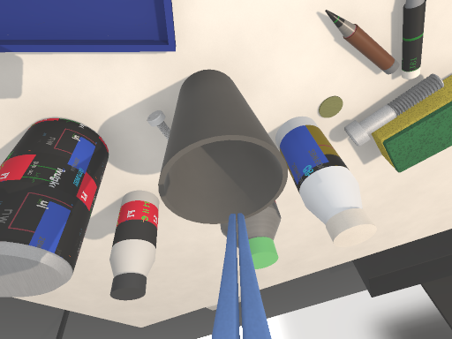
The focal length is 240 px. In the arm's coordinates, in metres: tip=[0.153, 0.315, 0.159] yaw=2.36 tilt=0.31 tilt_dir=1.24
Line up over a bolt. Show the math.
Bolt: pixel (159, 121)
Where the gripper would land: (208, 77)
Gap right in the image ≈ -0.045 m
Gap up in the image ≈ -0.028 m
Image right, in the arm's axes = (cos(yaw), sin(yaw)) = (cos(2.36), sin(2.36)) = (-0.710, 0.704)
Image up, in the arm's axes = (-sin(yaw), cos(yaw)) = (-0.704, -0.710)
Move = gap right × image right + gap up × image up = -0.045 × (-0.710, 0.704) + (-0.028) × (-0.704, -0.710) = (0.052, -0.012) m
Goal = tip + move = (0.153, 0.315) + (0.052, -0.012) = (0.205, 0.303) m
Length of the move = √(0.052² + (-0.012)²) = 0.053 m
Already lined up (within 0.02 m)? 0.053 ≥ 0.02, so no
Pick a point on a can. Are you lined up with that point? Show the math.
Can: pixel (47, 204)
Where the gripper would land: (208, 77)
Gap right in the image ≈ -0.109 m
Gap up in the image ≈ -0.029 m
Image right, in the arm's axes = (cos(yaw), sin(yaw)) = (cos(2.36), sin(2.36)) = (-0.710, 0.704)
Image up, in the arm's axes = (-sin(yaw), cos(yaw)) = (-0.704, -0.710)
Move = gap right × image right + gap up × image up = -0.109 × (-0.710, 0.704) + (-0.029) × (-0.704, -0.710) = (0.098, -0.056) m
Goal = tip + move = (0.153, 0.315) + (0.098, -0.056) = (0.251, 0.259) m
Length of the move = √(0.098² + (-0.056)²) = 0.113 m
Lined up (within 0.02 m)? 0.113 ≥ 0.02, so no
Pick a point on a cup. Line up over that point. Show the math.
Cup: pixel (218, 165)
Where the gripper would land: (208, 77)
Gap right in the image ≈ -0.001 m
Gap up in the image ≈ -0.049 m
Image right, in the arm's axes = (cos(yaw), sin(yaw)) = (cos(2.36), sin(2.36)) = (-0.710, 0.704)
Image up, in the arm's axes = (-sin(yaw), cos(yaw)) = (-0.704, -0.710)
Move = gap right × image right + gap up × image up = -0.001 × (-0.710, 0.704) + (-0.049) × (-0.704, -0.710) = (0.035, 0.034) m
Goal = tip + move = (0.153, 0.315) + (0.035, 0.034) = (0.188, 0.349) m
Length of the move = √(0.035² + 0.034²) = 0.049 m
Already lined up (within 0.02 m)? 0.049 ≥ 0.02, so no
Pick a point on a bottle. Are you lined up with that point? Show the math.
Bottle: pixel (324, 182)
Where the gripper would land: (208, 77)
Gap right in the image ≈ 0.075 m
Gap up in the image ≈ -0.053 m
Image right, in the arm's axes = (cos(yaw), sin(yaw)) = (cos(2.36), sin(2.36)) = (-0.710, 0.704)
Image up, in the arm's axes = (-sin(yaw), cos(yaw)) = (-0.704, -0.710)
Move = gap right × image right + gap up × image up = 0.075 × (-0.710, 0.704) + (-0.053) × (-0.704, -0.710) = (-0.016, 0.090) m
Goal = tip + move = (0.153, 0.315) + (-0.016, 0.090) = (0.137, 0.405) m
Length of the move = √((-0.016)² + 0.090²) = 0.091 m
Lined up (within 0.02 m)? 0.091 ≥ 0.02, so no
